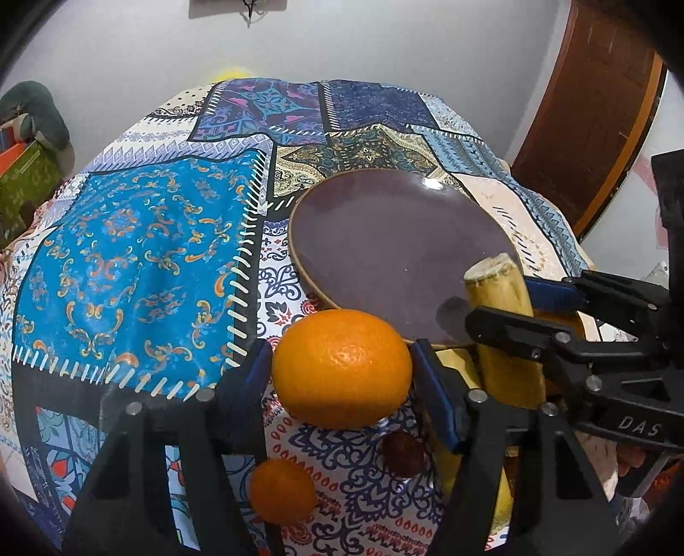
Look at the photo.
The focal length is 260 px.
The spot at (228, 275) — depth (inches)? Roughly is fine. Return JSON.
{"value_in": 6}
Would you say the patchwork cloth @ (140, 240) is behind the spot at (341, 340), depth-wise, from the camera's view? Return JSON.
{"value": true}
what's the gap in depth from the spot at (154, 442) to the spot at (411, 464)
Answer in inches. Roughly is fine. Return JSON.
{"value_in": 2}
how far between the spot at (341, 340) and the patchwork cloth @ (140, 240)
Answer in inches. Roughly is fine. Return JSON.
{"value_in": 7}
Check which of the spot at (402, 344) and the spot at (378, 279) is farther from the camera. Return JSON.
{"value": "spot at (378, 279)"}
